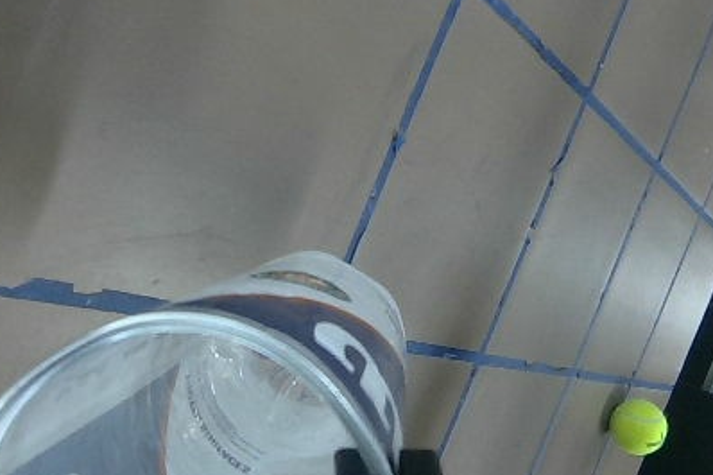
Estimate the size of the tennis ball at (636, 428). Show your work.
True size ≈ 7.1 cm
Endpoints: (619, 446), (659, 407)
Size in the image = √((659 − 619)² + (446 − 407)²) = 56 px
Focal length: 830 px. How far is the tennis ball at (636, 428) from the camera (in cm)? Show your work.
Depth = focal length × true size ÷ size in the image = 830 × 7.1 ÷ 56 = 105.2 cm
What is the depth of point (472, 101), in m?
0.558
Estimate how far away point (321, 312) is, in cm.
19.3
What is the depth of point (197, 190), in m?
0.398
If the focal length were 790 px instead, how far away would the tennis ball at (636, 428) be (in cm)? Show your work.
Depth = focal length × true size ÷ size in the image = 790 × 7.1 ÷ 56 = 100.2 cm
